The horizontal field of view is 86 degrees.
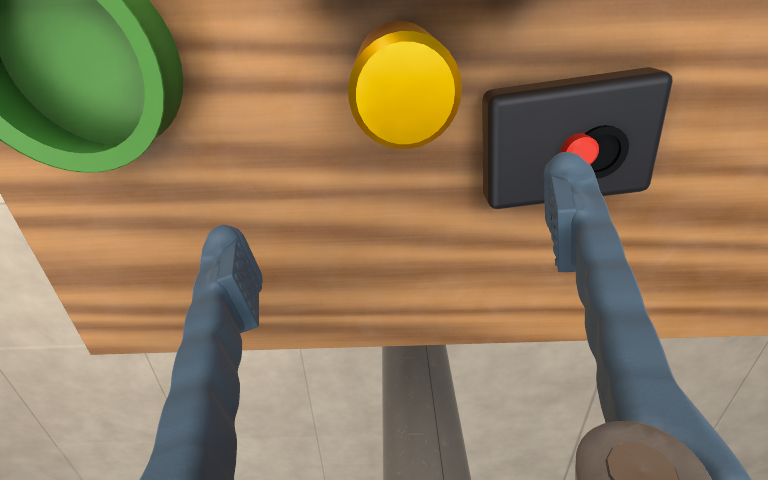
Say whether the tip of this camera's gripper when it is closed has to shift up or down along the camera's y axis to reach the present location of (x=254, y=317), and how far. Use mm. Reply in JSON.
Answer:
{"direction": "down", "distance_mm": 37}

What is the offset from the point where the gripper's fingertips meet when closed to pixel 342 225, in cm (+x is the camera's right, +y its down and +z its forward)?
(-4.5, -0.7, 23.2)

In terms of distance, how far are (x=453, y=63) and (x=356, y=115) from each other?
0.215 ft

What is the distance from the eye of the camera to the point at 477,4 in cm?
31.1

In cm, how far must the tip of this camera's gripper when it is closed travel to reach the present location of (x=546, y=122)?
20.9

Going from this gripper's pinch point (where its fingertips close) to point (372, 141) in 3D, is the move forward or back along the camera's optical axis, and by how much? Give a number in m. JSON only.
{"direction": "forward", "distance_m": 0.188}

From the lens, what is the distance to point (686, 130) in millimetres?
362

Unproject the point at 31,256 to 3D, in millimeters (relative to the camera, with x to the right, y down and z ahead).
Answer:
(-1159, 54, 1349)

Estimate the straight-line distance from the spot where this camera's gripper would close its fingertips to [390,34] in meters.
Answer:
0.12

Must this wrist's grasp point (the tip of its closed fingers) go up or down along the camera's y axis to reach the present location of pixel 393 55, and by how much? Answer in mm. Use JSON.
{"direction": "up", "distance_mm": 99}

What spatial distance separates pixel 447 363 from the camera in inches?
34.41

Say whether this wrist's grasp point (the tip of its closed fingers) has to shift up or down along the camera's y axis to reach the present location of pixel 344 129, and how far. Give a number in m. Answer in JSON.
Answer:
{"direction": "up", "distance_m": 0.089}

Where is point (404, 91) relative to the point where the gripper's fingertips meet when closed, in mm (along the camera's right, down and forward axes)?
(9, -82, 71)

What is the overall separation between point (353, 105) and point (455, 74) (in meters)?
0.06

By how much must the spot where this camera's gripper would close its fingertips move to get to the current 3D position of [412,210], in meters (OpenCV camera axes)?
(0.024, -0.021, 0.224)

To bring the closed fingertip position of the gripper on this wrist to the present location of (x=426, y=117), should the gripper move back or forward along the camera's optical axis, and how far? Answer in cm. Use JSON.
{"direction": "forward", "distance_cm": 7.9}

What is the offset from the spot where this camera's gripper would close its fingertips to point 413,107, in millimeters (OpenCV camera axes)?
(14, -74, 75)

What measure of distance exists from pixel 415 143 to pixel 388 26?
0.291 ft

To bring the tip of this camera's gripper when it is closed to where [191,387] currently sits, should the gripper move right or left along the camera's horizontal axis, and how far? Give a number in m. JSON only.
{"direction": "left", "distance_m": 0.052}

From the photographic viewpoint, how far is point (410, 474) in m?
0.64
